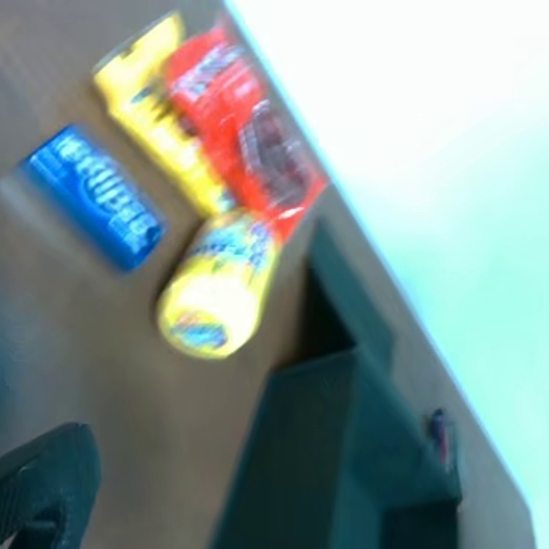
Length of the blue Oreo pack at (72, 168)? 74 millimeters.
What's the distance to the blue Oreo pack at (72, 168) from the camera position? 252 millimeters.
